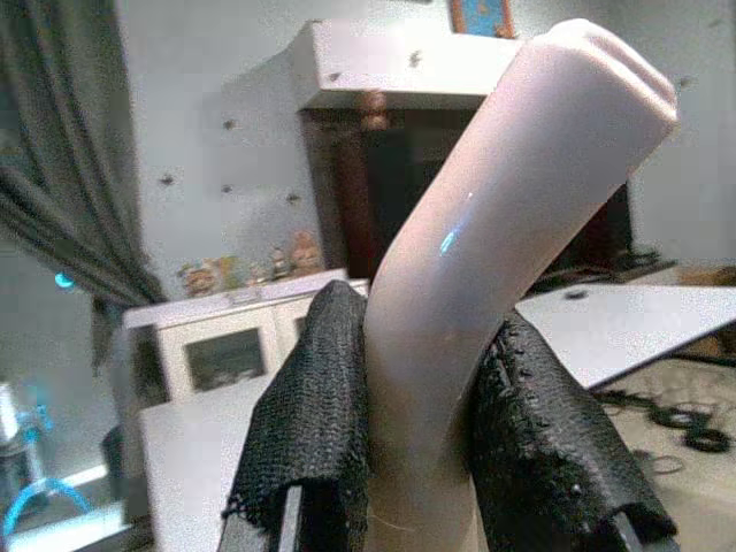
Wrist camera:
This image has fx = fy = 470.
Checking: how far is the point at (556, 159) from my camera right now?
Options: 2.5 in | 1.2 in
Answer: 2.5 in
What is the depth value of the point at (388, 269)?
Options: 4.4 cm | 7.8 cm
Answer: 7.8 cm
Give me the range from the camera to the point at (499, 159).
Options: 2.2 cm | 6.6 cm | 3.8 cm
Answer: 6.6 cm
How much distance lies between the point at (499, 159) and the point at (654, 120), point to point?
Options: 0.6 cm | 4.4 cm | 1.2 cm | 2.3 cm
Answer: 2.3 cm
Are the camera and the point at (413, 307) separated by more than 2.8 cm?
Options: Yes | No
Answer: Yes
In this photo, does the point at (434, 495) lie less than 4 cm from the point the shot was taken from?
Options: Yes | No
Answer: No
